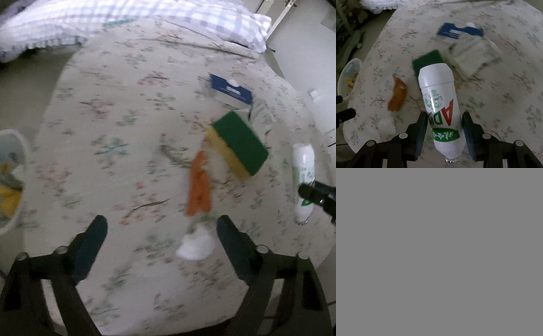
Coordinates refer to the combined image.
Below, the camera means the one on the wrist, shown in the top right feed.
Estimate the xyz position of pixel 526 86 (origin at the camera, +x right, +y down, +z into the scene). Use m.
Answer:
(0.169, 0.004, 0.172)

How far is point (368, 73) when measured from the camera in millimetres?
292

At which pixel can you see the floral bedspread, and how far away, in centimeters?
(513, 76), 18.6 centimeters

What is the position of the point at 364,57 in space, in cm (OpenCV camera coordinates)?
(-70.1, -24.9, 86.1)

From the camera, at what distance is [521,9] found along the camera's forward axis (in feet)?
0.75

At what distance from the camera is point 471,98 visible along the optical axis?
7.51 inches

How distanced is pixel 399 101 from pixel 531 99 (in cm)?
26.2

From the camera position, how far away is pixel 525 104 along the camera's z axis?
16.2cm

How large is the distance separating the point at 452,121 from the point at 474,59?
0.485ft

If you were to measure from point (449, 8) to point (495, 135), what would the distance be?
1.201 feet

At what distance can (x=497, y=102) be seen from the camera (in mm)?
178

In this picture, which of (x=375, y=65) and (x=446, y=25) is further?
(x=375, y=65)

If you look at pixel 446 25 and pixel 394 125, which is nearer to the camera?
pixel 394 125

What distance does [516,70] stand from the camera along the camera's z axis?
18.9 cm

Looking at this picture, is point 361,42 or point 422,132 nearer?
point 422,132

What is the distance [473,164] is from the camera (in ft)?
0.49

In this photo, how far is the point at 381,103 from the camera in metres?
0.24

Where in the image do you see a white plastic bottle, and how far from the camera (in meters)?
(440, 102), 0.088 meters

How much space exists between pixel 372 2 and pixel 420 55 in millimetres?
1019
